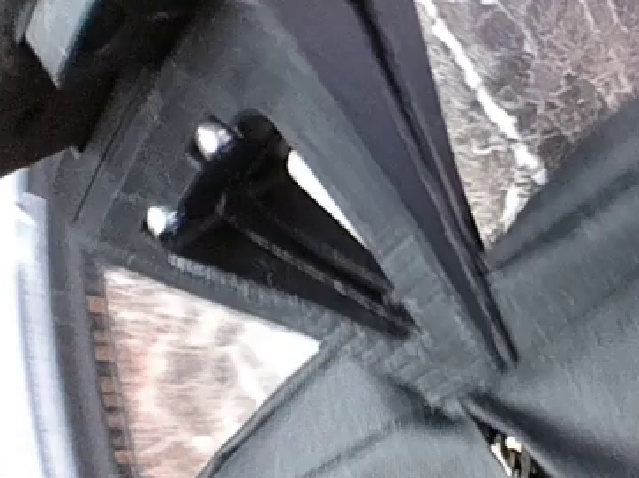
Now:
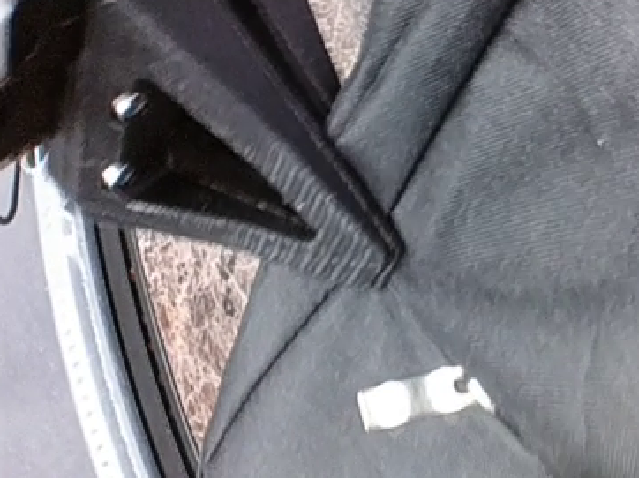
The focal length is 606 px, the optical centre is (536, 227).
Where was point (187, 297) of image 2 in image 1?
[169, 351]
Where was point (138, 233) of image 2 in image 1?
[113, 267]
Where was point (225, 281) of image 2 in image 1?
[221, 349]
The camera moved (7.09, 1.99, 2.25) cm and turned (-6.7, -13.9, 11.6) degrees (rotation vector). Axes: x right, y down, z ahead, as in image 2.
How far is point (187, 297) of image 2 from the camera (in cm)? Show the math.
Match in image 1: (169, 351)
Lens distortion: too large to triangulate
Estimated depth ≈ 25.0 cm
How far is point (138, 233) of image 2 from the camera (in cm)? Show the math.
Match in image 1: (113, 267)
Lens distortion: too large to triangulate
Estimated depth ≈ 27.1 cm
